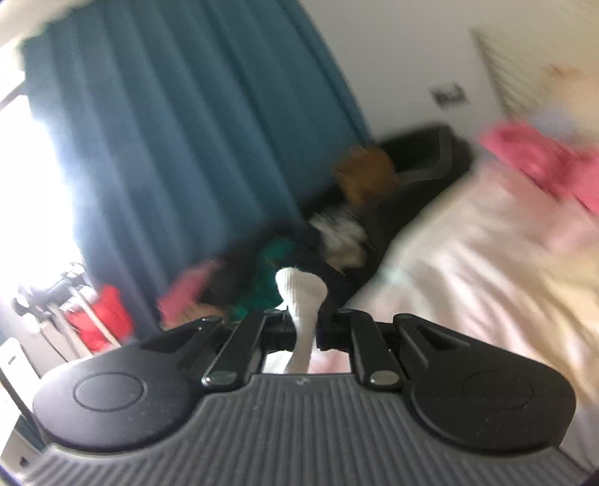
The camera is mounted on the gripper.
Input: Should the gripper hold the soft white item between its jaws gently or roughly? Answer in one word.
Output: Gently
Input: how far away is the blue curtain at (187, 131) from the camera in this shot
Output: 123.1 centimetres
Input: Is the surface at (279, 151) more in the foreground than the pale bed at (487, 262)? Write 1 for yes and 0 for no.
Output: 0
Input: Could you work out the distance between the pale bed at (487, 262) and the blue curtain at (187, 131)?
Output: 134.2 centimetres
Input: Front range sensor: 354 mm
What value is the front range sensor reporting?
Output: The front range sensor reports 354 mm.
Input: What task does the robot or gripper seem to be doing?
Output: It seems to be picking up or moving a small white cloth-like item in a bedroom, perhaps to tidy up.
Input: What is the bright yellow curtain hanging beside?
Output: The curtain is blue; it's beside a bright window.
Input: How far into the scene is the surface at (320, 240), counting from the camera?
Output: 112.5 centimetres
